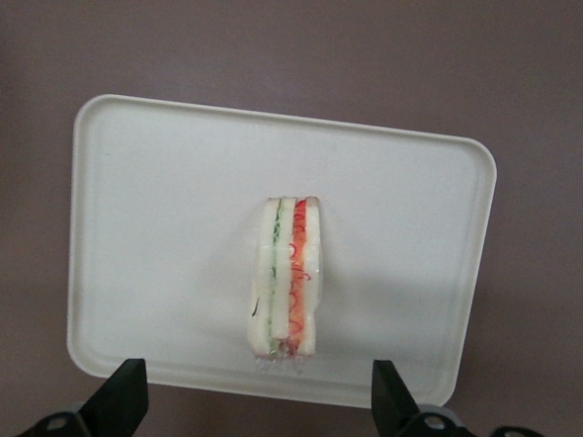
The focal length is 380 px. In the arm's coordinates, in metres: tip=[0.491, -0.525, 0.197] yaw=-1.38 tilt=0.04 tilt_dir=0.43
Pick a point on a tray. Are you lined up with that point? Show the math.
Tray: at (160, 227)
Where the gripper would land: (275, 293)
Offset right in the picture: about -0.108 m
Offset up in the picture: about 0.044 m
Picture right, in the arm's axes = (cos(yaw), sin(yaw)) = (cos(-1.38), sin(-1.38)) = (0.190, -0.982)
Picture up, in the arm's axes = (-sin(yaw), cos(yaw)) = (0.982, 0.190)
Move = offset right * picture right + offset up * picture up = -0.108 * (0.190, -0.982) + 0.044 * (0.982, 0.190) = (0.023, 0.114) m
Goal = tip + move = (0.491, -0.525) + (0.023, 0.114) = (0.514, -0.411) m
Distance to move = sqrt(0.023^2 + 0.114^2) = 0.116 m
Lined up (within 0.02 m)? 0.116 >= 0.02, so no
